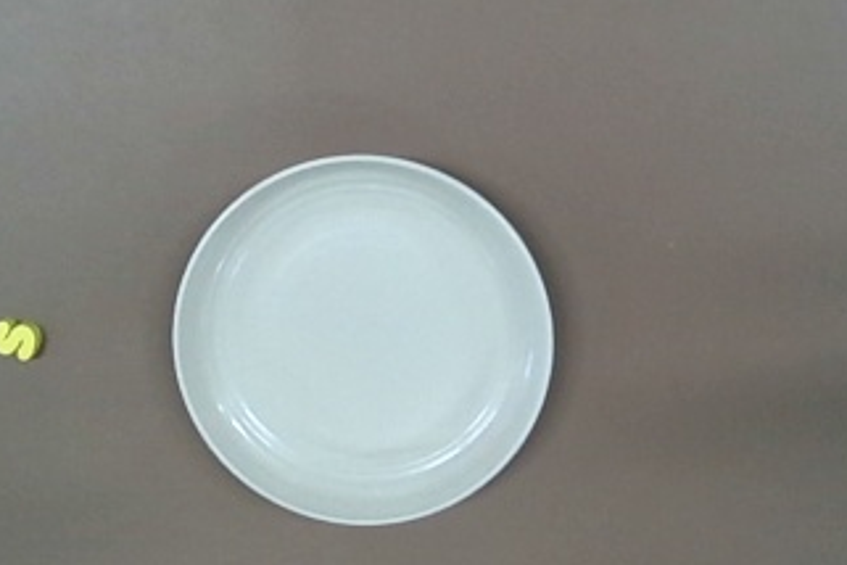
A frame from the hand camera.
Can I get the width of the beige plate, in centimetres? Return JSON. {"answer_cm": 20.0}
